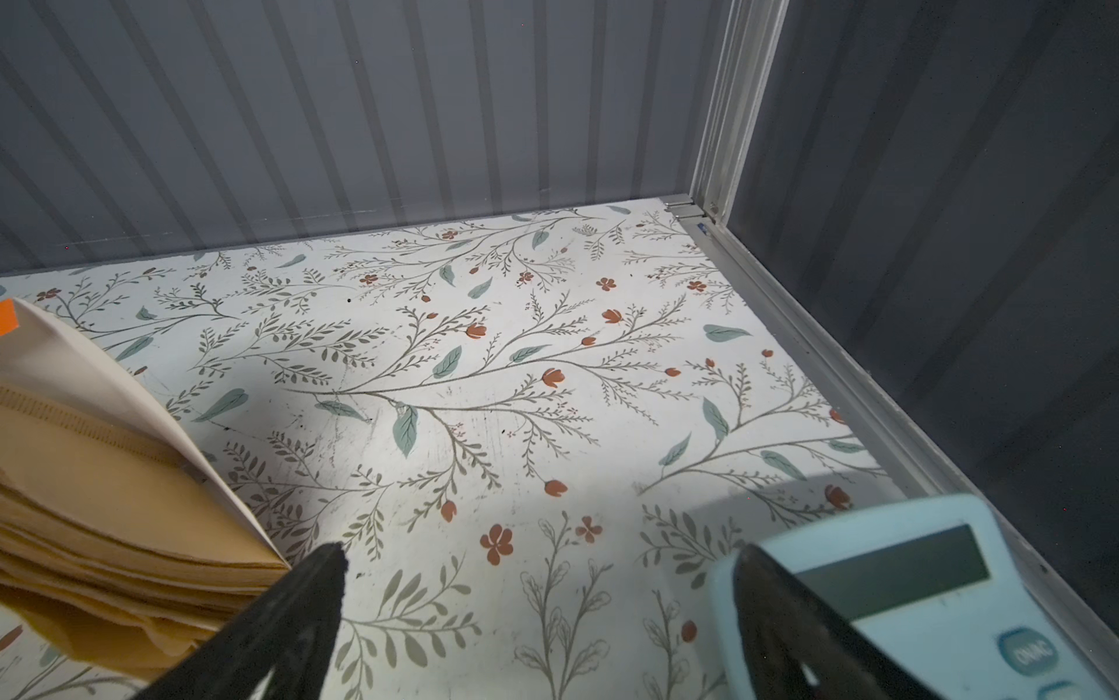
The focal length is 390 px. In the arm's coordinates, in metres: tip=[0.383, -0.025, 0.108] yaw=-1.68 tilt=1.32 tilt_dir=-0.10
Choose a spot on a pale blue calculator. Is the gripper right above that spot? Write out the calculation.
Pale blue calculator: pixel (909, 582)
Spot straight below the gripper: (542, 670)
Offset right in the image ~ 0.136 m
Offset up in the image ~ 0.015 m
Image right, in the arm's axes = (cos(yaw), sin(yaw)) = (cos(-1.68), sin(-1.68)) = (-0.109, -0.994)
Image up, in the arm's axes = (-sin(yaw), cos(yaw)) = (0.994, -0.109)
Move = offset right * image right + offset up * image up = 0.136 * (-0.109, -0.994) + 0.015 * (0.994, -0.109) = (0.000, -0.137) m
Target = tip + move = (0.383, -0.025) + (0.000, -0.137) = (0.383, -0.162) m
Distance to move = sqrt(0.000**2 + (-0.137)**2) = 0.137 m
Lined up (within 0.02 m)? 0.137 >= 0.02, so no
